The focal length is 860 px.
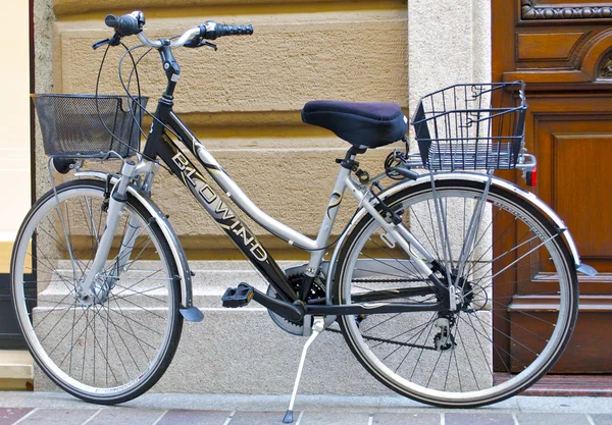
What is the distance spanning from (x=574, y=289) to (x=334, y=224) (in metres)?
1.05

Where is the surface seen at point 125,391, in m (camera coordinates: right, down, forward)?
(-0.76, 0.76, 3.62)

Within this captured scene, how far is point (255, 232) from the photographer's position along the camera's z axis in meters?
3.88

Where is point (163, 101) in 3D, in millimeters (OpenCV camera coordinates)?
(-564, -441, 3402)

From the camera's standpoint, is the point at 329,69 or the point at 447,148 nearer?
the point at 447,148

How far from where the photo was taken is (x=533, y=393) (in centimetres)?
373

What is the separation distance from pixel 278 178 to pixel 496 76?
1.08m

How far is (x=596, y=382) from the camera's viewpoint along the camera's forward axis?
3799 millimetres

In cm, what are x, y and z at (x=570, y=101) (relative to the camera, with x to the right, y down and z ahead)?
(118, -49, 381)

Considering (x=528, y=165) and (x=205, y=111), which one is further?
(x=205, y=111)

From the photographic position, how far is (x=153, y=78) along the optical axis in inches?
157

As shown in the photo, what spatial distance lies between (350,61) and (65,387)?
1910mm

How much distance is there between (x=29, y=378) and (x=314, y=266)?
157 cm

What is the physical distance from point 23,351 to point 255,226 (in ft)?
4.52

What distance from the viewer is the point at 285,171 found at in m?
3.89

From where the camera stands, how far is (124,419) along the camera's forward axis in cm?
351

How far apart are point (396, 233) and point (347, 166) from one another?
1.05ft

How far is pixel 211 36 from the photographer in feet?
10.8

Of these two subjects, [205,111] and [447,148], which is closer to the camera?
[447,148]

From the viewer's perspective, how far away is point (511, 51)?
12.6 feet

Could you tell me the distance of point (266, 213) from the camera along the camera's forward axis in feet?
12.6
